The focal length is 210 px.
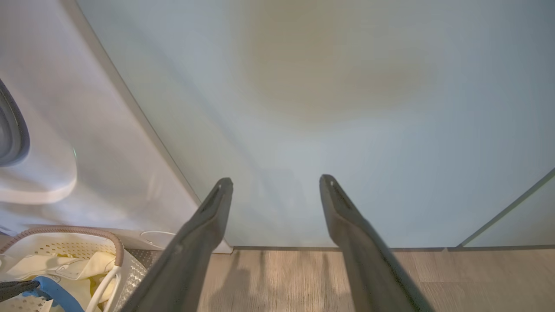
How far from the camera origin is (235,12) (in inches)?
4.82

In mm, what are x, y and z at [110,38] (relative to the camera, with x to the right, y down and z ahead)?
(-112, -80, 134)

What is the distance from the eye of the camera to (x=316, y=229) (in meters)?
0.34

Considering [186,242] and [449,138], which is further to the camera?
[449,138]

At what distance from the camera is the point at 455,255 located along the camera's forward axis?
1.424ft

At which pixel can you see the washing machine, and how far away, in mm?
(64, 142), 211 mm

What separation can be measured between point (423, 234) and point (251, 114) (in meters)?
0.34

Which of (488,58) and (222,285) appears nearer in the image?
(488,58)

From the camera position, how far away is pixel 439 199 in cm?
26.2

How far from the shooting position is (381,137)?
190mm

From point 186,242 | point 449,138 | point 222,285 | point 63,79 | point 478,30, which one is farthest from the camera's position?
point 222,285

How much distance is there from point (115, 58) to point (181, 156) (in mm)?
104

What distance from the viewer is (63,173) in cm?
27.6

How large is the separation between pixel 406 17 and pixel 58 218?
56.3 centimetres

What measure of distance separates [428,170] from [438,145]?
3.7 centimetres

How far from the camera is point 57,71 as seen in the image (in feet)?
0.50

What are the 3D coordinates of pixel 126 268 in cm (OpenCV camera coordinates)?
(-25.8, 18.8, 34.6)

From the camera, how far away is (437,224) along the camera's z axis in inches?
12.19
